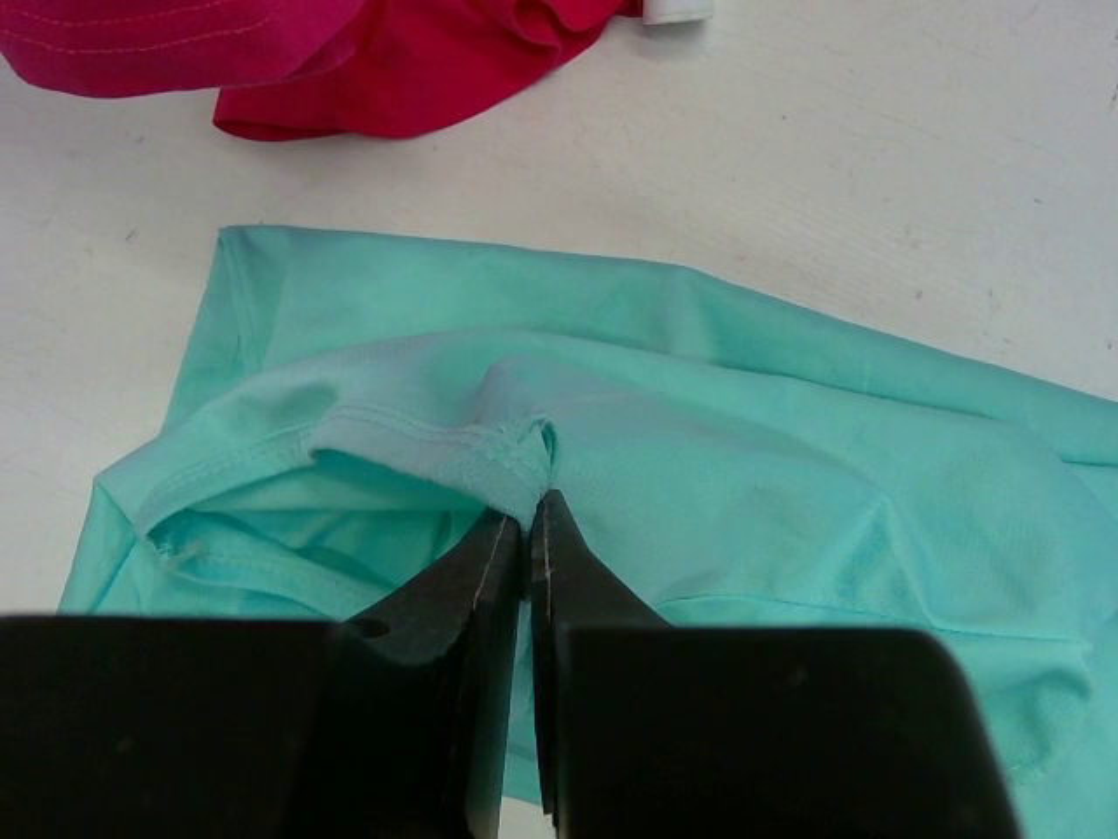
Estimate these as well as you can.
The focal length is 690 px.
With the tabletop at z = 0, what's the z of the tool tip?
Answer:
The tool tip's height over the tabletop is 13.3 cm.
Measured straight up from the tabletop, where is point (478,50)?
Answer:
Measured up from the tabletop, point (478,50) is at 1.6 cm.
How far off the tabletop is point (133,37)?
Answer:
Relative to the tabletop, the height of point (133,37) is 14.4 cm.
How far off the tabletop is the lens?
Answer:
The camera is 28.3 cm above the tabletop.
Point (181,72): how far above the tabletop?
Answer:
Point (181,72) is 13.4 cm above the tabletop.
